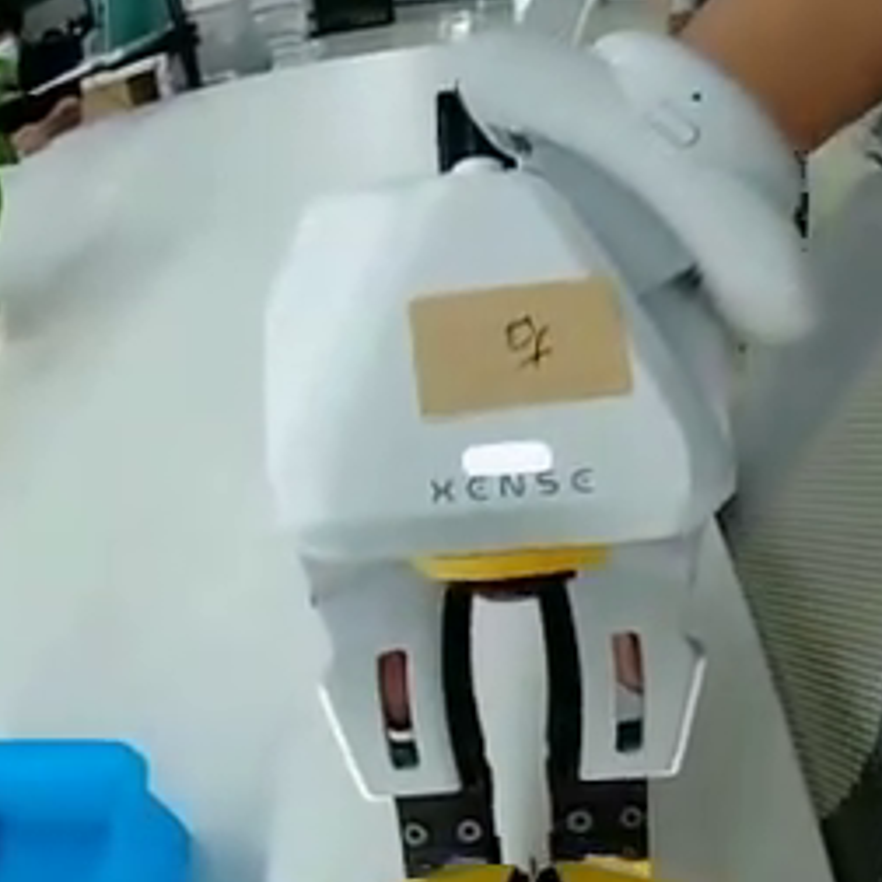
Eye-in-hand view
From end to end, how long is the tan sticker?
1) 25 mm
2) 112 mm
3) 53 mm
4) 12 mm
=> 1
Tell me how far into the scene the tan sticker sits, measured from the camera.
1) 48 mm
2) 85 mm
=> 2
